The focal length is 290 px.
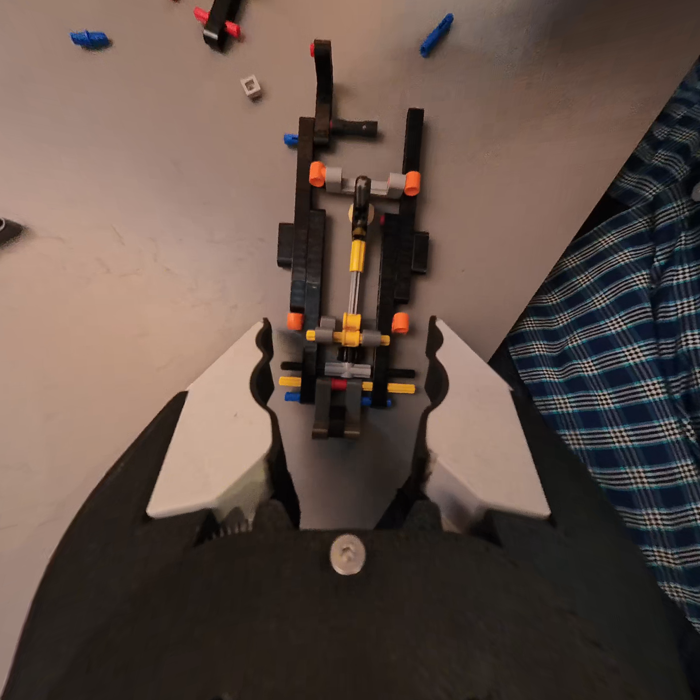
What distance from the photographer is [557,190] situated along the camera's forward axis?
6.62 inches

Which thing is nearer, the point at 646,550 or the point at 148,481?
the point at 148,481

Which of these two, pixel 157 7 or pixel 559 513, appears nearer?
pixel 559 513

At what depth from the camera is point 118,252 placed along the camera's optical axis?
0.16m

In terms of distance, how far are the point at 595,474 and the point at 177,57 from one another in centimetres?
31.6

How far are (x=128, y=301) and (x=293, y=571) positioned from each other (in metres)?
0.17

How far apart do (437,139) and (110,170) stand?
178 millimetres

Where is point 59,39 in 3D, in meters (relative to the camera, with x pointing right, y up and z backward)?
(-0.152, 0.163, -0.154)

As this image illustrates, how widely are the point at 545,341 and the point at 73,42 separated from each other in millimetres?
314

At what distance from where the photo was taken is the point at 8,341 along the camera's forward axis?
0.15 metres

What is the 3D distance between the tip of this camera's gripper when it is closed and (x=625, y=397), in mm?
155

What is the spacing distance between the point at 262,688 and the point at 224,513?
3.1cm

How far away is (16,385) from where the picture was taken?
0.16 m

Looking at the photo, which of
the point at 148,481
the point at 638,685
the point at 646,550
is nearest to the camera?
the point at 638,685

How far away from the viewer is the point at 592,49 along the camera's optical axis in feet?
0.55

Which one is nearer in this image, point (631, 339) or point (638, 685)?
point (638, 685)

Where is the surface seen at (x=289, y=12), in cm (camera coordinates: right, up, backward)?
(-3.3, 18.4, -16.0)

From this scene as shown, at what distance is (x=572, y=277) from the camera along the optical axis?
0.663ft

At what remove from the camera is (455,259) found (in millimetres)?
166

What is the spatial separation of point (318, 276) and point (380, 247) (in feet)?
0.13

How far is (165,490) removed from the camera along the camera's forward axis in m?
0.06

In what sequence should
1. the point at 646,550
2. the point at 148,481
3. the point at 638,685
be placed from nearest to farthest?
the point at 638,685
the point at 148,481
the point at 646,550

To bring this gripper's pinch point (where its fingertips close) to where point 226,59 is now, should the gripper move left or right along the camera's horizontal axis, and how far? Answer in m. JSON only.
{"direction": "left", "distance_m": 0.067}

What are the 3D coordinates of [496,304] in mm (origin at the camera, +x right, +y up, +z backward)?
(83, 26, -167)

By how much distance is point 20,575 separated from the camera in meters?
0.16

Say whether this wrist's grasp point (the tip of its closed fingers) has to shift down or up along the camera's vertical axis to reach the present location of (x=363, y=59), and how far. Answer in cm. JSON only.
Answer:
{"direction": "up", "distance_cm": 14.5}

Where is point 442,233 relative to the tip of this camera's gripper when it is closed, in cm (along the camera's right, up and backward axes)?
(5.2, 5.0, -1.4)
